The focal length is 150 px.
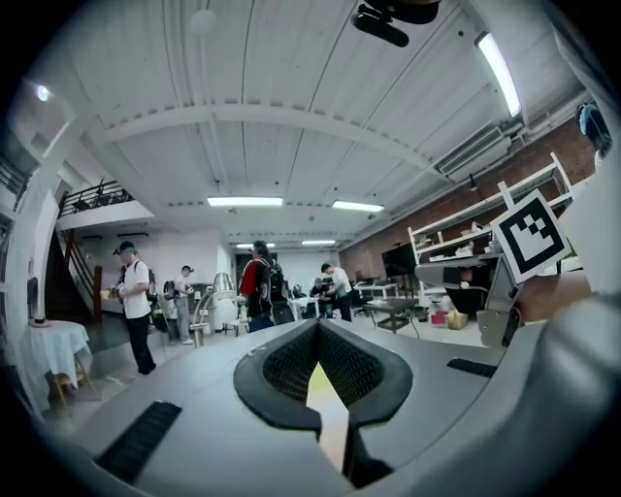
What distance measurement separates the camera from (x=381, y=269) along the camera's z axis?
441.0 centimetres

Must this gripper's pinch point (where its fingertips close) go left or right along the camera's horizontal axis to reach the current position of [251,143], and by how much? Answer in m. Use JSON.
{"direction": "left", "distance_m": 0.819}

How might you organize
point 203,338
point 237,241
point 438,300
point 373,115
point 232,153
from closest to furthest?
point 373,115 < point 232,153 < point 438,300 < point 203,338 < point 237,241

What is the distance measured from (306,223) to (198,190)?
2.84 meters

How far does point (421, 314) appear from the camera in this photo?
257.2cm

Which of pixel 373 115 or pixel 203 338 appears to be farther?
pixel 203 338

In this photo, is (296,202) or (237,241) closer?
(296,202)

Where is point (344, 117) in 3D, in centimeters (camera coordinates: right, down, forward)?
(36.3, -154.1, 138.7)

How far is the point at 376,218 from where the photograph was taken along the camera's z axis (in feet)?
14.14

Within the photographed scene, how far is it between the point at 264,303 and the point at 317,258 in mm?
4091

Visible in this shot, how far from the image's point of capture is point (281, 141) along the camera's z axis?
1.65 metres

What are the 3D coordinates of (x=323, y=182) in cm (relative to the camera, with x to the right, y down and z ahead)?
(17.1, -121.2, 256.9)

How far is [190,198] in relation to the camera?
2.31m

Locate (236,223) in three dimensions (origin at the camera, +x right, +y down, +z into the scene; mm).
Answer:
(-2118, -648, 3682)

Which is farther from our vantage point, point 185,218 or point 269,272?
point 185,218

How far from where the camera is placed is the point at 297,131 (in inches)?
60.64

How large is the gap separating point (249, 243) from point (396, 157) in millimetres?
4672

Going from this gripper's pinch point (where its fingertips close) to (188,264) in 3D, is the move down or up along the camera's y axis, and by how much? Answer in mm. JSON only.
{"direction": "down", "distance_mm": 395}

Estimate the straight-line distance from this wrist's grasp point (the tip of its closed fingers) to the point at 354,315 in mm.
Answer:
4406

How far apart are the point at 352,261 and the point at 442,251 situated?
345.6 centimetres

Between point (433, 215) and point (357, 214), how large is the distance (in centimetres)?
196.6

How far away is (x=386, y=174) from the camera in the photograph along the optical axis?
2438 millimetres

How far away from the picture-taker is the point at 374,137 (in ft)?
5.15

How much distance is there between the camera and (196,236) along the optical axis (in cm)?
344.2

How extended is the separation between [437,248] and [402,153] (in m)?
1.82

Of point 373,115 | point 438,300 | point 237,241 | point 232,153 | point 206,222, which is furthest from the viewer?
point 237,241

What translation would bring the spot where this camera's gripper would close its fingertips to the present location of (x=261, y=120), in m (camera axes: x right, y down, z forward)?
(-0.541, -1.334, 1.049)
